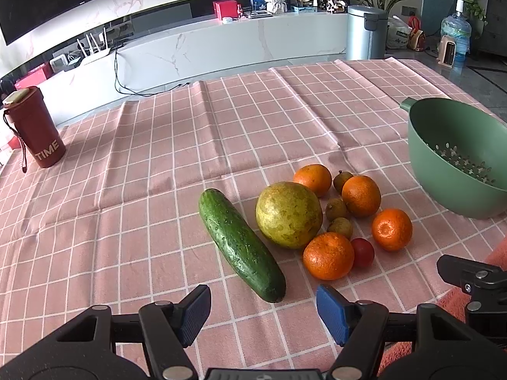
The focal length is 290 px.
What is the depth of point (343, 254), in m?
0.252
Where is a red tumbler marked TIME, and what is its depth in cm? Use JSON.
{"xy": [36, 132], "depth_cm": 39.8}
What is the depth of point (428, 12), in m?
1.698
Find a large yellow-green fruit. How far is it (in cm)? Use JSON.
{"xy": [287, 215], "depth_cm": 26.2}
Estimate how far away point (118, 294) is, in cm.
28.1
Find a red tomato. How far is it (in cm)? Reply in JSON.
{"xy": [363, 252], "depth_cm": 27.1}
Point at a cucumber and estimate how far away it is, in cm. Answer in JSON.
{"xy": [240, 244], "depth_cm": 27.0}
